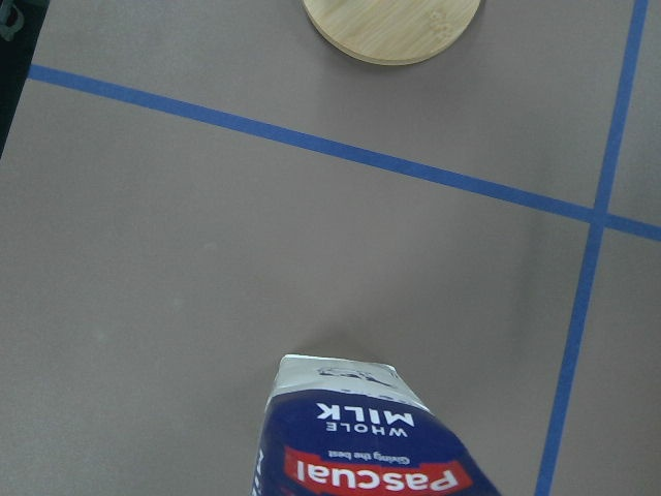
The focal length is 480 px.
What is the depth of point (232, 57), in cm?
32.5
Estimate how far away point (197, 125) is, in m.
0.320
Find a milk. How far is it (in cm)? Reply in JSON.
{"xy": [362, 435], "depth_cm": 17.1}
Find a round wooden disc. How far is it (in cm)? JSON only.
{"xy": [391, 26], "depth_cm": 32.5}
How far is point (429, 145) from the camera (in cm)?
32.8
